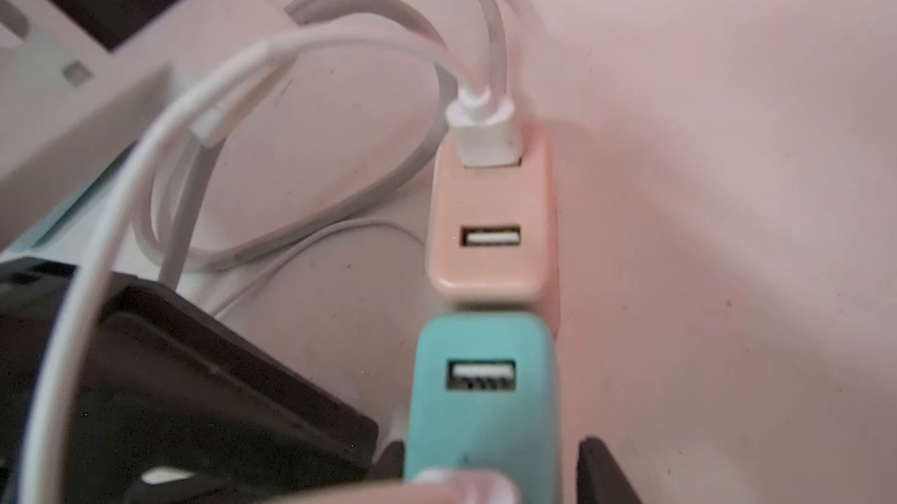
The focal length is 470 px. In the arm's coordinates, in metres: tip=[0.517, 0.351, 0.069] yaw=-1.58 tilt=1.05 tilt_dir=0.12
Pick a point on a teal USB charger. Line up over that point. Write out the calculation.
Teal USB charger: pixel (485, 379)
Spot straight below the gripper: (500, 465)
Gap right in the picture ≈ 0.002 m
Gap up in the picture ≈ 0.011 m
Picture right, in the arm's axes = (cos(yaw), sin(yaw)) = (cos(-1.58), sin(-1.58)) = (-0.009, -1.000)
Picture up, in the arm's axes = (-sin(yaw), cos(yaw)) = (1.000, -0.009)
Move = gap right × picture right + gap up × picture up = 0.002 × (-0.009, -1.000) + 0.011 × (1.000, -0.009) = (0.011, -0.002) m
New position = tip + move = (0.517, 0.351) + (0.011, -0.002) = (0.528, 0.349) m
Distance to move = √(0.011² + (-0.002)²) = 0.011 m
Lined up before the move (within 0.02 m)? 0.011 < 0.02, so yes
